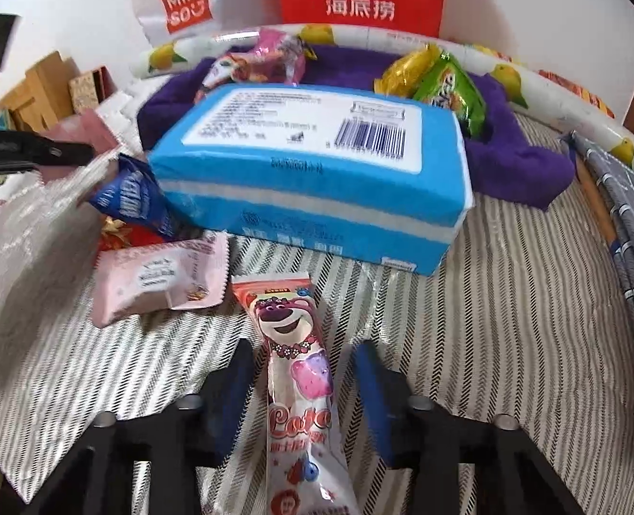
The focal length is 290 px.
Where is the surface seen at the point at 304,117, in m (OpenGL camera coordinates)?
(-0.005, 0.068, -0.132)

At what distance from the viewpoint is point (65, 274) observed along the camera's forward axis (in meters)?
0.15

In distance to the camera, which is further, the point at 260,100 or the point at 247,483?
the point at 260,100

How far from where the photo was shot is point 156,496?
3.9cm

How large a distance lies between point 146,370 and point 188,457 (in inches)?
3.19

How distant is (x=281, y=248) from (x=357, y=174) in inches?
2.61

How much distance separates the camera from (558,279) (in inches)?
5.75

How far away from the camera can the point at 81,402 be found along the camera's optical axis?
0.339ft

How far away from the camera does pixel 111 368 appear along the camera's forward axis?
0.12 meters

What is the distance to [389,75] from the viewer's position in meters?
0.25

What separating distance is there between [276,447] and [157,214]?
0.13 meters

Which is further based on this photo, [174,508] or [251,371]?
[251,371]

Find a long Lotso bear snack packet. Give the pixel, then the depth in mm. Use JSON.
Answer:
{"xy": [300, 391], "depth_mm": 103}

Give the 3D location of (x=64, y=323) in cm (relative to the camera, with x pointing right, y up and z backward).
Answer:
(-15.8, -3.9, -12.9)

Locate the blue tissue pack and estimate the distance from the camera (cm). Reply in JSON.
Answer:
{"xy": [314, 177], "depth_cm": 11.8}

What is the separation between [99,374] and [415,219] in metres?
0.17

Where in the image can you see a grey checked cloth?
(633, 244)

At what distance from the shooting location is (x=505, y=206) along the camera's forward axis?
18.4 cm

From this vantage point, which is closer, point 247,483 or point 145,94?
point 247,483

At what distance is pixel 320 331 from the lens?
0.12m
